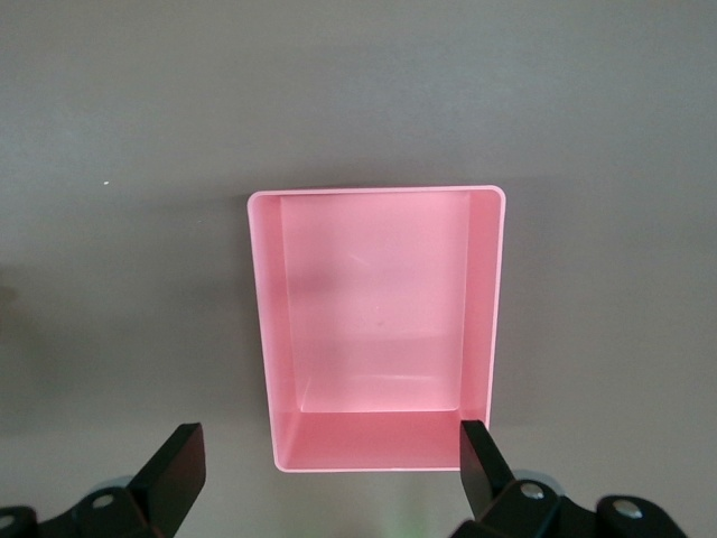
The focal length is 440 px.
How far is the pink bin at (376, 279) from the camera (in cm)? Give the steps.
True span ≈ 32.4 cm
Edge pixels: (376, 189), (381, 470)
Span in the image = sqrt((381 - 376)^2 + (470 - 189)^2) = 281 px
Depth = focal length * true span / span in the image = 440 * 32.4 / 281 = 50.7 cm
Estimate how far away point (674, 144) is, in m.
0.472
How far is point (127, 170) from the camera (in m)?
0.495
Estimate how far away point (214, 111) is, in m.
0.473
